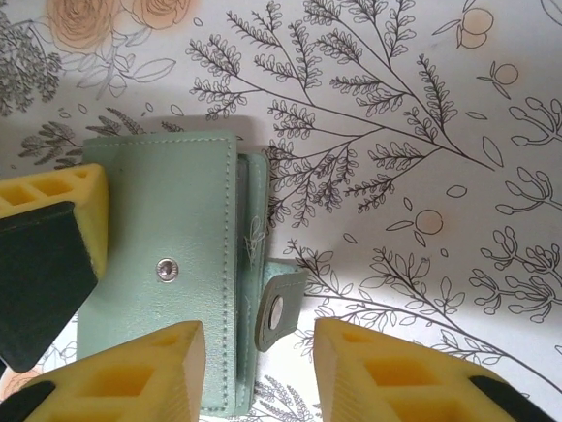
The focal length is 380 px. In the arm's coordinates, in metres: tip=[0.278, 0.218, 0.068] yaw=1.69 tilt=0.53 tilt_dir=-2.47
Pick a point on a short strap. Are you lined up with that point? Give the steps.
Short strap: at (276, 312)
Going straight down, the gripper lands at: (281, 310)
Error right in the picture ≈ -0.002 m
Error up in the picture ≈ -0.002 m
Picture right, in the arm's axes = (cos(yaw), sin(yaw)) = (cos(1.69), sin(1.69)) = (-0.119, 0.993)
Picture up, in the arm's axes = (-sin(yaw), cos(yaw)) = (-0.993, -0.119)
Move = error right × picture right + error up × picture up = -0.002 × (-0.119, 0.993) + (-0.002) × (-0.993, -0.119) = (0.002, -0.002) m
Target = tip + move = (0.278, 0.218) + (0.002, -0.002) = (0.280, 0.216) m
Distance to move = √(0.002² + (-0.002)²) = 0.003 m
Lined up (within 0.02 m)? 0.003 < 0.02, so yes
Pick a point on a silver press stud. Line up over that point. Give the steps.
Silver press stud: at (167, 269)
Going straight down, the gripper lands at: (281, 310)
Error right in the picture ≈ -0.047 m
Error up in the picture ≈ 0.008 m
Picture right, in the arm's axes = (cos(yaw), sin(yaw)) = (cos(1.69), sin(1.69)) = (-0.119, 0.993)
Picture up, in the arm's axes = (-sin(yaw), cos(yaw)) = (-0.993, -0.119)
Move = error right × picture right + error up × picture up = -0.047 × (-0.119, 0.993) + 0.008 × (-0.993, -0.119) = (-0.002, -0.048) m
Target = tip + move = (0.278, 0.218) + (-0.002, -0.048) = (0.276, 0.170) m
Distance to move = √((-0.002)² + (-0.048)²) = 0.048 m
Lined up before the move (within 0.02 m)? 0.048 ≥ 0.02, so no
